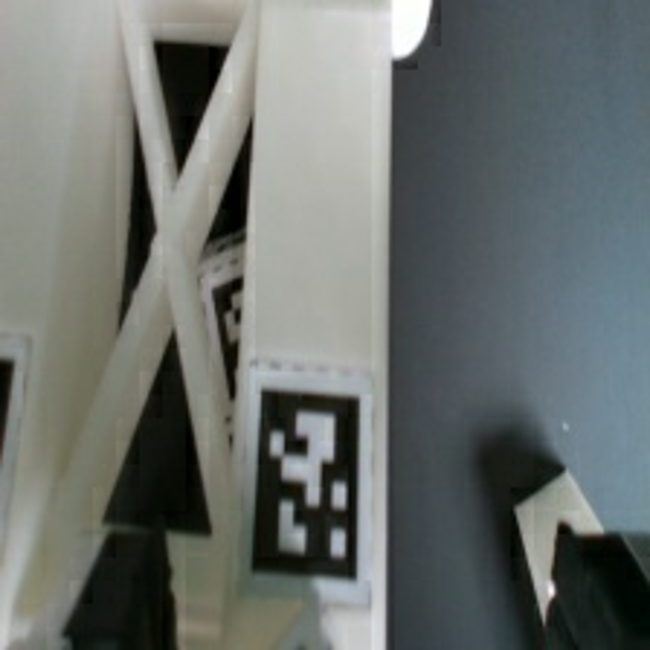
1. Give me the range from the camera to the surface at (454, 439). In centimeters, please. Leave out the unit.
17.4
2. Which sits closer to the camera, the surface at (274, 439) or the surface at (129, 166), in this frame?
surface at (274, 439)
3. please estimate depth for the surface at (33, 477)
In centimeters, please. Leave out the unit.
11.2
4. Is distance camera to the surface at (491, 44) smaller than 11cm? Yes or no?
No
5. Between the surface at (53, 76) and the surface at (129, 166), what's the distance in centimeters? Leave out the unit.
3.3
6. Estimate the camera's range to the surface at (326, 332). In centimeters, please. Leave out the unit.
11.3
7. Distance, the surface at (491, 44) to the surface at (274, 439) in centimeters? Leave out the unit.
10.6
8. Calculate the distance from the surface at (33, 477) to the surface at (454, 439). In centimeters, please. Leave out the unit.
13.5
